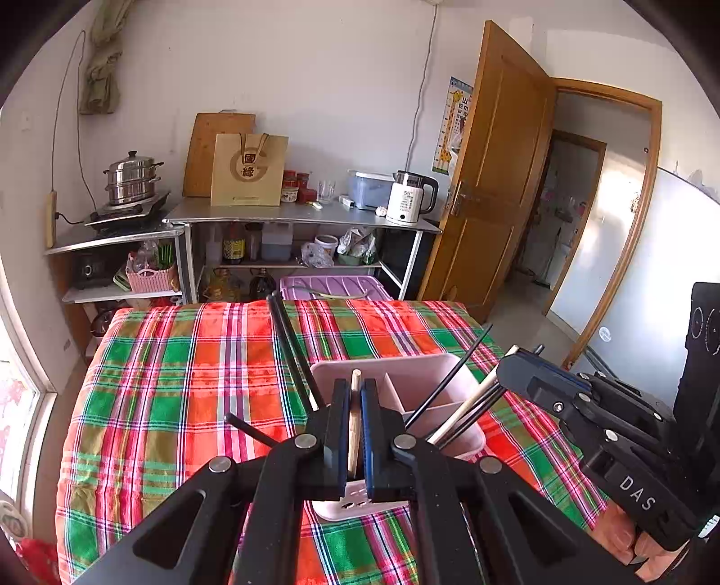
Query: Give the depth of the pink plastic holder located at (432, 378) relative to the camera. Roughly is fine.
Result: 0.27 metres
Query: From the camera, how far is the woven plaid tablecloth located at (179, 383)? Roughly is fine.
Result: 0.32 metres
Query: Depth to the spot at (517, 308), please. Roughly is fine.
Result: 2.48 metres
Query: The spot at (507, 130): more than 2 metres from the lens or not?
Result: no
